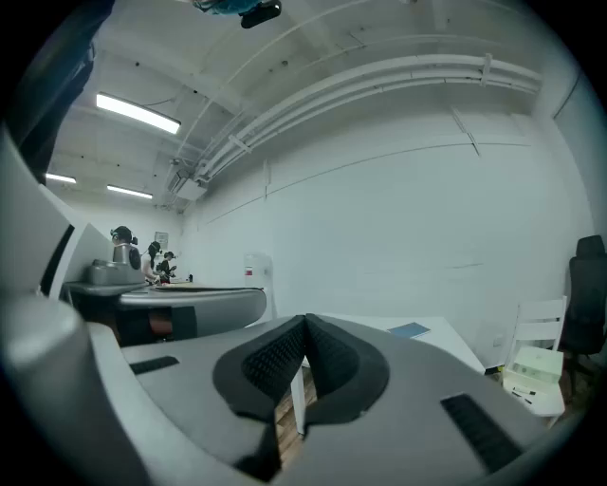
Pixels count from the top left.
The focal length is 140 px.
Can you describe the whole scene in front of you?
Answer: Your gripper, with its black ridged fingers, fills the lower part of the view in front of a white table with a flat blue item on it. Behind it is a large white wall with pipes running along the top, and a white chair and a black chair stand on the right. On the left, some people are visible in the background beyond another gray device, under lit ceiling lights.
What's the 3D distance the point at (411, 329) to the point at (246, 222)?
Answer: 2.3 meters.
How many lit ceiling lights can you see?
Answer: Three
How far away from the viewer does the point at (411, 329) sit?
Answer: 0.7 meters.
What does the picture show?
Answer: It shows a wide-angle view past your gray and black gripper into a white-walled room with tables, chairs and a few people in the background.
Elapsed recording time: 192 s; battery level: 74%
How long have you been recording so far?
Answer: 192 s
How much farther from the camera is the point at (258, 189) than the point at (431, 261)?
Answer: 1.1 meters.
